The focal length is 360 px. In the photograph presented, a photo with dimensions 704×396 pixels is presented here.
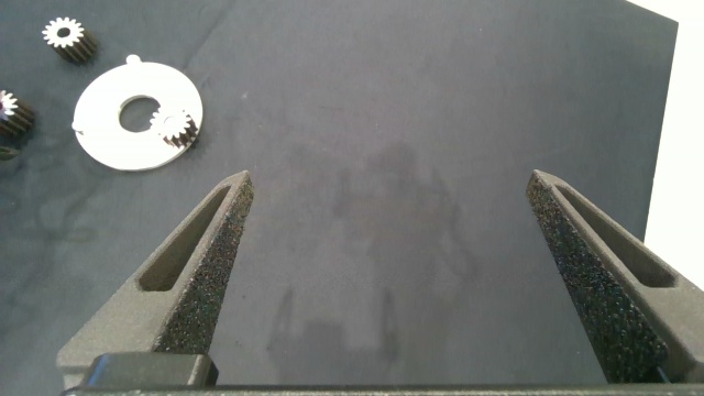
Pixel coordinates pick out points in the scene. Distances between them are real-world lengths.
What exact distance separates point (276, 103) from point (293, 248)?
0.183m

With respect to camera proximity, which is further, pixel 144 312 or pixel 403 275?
pixel 403 275

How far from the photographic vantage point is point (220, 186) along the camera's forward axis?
11.5 cm

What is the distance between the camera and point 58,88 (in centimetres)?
42.4

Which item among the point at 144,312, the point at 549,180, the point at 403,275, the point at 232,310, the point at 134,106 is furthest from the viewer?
the point at 134,106

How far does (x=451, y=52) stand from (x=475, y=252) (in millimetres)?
280

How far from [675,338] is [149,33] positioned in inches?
22.27

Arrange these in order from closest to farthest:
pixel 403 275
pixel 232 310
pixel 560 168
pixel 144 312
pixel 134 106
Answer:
pixel 144 312
pixel 232 310
pixel 403 275
pixel 134 106
pixel 560 168

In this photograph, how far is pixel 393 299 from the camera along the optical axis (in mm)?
391

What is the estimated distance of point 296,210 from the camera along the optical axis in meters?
0.409

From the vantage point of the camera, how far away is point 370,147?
0.441 meters

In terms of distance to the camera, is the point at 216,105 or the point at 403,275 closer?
the point at 403,275

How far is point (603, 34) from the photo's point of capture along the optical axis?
0.538 meters

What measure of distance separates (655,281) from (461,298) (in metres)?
0.334

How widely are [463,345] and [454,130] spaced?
259mm

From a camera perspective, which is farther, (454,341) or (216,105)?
(216,105)

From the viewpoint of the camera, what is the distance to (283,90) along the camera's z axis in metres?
0.453

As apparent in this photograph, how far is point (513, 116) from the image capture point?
0.476m

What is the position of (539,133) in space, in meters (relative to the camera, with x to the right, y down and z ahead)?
(0.243, -0.086, 0.473)

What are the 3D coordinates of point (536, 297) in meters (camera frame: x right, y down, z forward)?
(0.206, 0.114, 0.408)

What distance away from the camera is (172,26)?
465 millimetres

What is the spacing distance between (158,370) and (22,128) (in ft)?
1.616

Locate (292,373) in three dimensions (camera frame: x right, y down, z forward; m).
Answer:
(-0.065, 0.177, 0.359)
